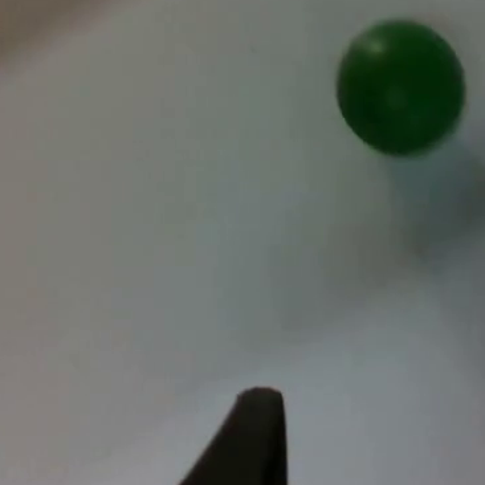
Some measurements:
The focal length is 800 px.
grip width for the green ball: 0.041 metres
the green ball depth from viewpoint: 0.246 metres
